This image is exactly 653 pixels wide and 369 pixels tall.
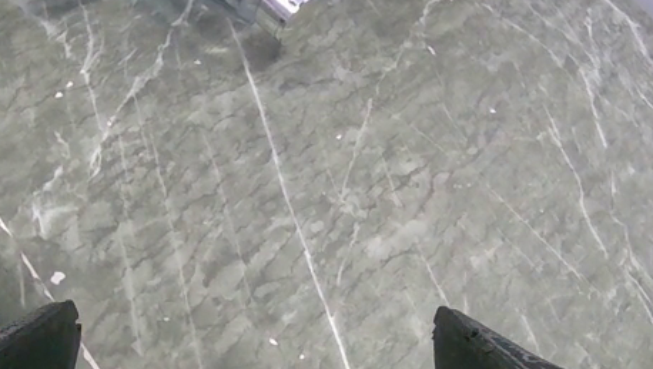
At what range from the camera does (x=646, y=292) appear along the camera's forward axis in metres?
0.434

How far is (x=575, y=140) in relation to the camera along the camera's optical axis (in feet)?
1.628

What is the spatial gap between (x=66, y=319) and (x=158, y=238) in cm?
20.6

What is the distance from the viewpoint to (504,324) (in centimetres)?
38.1

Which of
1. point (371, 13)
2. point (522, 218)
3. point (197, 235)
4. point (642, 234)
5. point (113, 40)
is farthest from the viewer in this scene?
point (371, 13)

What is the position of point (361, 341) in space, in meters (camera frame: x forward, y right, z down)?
(0.345, 0.020, 0.089)

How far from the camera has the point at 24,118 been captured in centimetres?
35.4

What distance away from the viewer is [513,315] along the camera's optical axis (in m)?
0.387

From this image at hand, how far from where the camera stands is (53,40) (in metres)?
0.392

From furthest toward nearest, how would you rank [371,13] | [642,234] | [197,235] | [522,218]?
[371,13] > [642,234] > [522,218] > [197,235]

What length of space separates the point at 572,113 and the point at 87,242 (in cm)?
38.5

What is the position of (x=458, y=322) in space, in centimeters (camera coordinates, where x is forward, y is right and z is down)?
(13.2, 2.8, 3.0)

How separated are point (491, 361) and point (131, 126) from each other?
1.025 feet

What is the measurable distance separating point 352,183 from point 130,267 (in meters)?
0.153

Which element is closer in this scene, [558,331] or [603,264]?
[558,331]

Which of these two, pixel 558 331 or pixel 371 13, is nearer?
pixel 558 331

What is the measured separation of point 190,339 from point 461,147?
24.2cm

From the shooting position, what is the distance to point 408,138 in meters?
0.441

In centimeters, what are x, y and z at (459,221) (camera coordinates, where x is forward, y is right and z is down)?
(41.5, 8.7, 2.5)

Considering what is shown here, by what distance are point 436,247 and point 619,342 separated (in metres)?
0.134

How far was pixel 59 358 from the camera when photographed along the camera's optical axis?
0.130 meters

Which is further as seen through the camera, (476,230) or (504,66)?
(504,66)

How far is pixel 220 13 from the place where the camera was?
1.480ft
